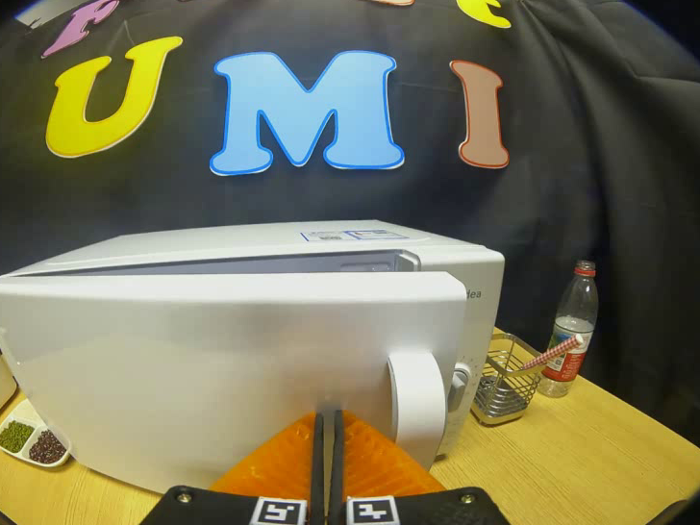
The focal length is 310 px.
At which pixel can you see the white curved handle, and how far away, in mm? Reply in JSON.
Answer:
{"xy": [416, 404], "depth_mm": 118}

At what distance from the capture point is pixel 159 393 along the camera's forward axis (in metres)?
0.127

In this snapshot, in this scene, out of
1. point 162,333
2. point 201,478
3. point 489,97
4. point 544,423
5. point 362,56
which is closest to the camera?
point 162,333

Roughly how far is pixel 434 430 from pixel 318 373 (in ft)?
0.200

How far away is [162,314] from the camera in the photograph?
12.0 cm

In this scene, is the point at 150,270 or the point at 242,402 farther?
the point at 150,270

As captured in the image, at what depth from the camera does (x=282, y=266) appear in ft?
0.564

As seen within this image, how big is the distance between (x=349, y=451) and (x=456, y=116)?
0.648 meters

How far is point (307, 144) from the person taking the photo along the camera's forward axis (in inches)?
19.74

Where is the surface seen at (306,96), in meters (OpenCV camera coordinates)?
(-0.072, -0.341, 0.484)

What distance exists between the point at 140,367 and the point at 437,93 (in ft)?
2.195

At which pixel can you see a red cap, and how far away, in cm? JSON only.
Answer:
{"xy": [586, 269], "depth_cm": 32.2}

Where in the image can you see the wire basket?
(506, 384)

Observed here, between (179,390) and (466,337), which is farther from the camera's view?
(466,337)

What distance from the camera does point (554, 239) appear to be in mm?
607

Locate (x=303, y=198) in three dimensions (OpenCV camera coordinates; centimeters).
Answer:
(-7.7, -12.5, 51.7)

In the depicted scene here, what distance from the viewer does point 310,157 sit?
1.662 ft

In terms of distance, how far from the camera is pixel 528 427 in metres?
0.287

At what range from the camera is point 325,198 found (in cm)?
52.4

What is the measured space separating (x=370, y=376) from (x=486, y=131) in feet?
2.081
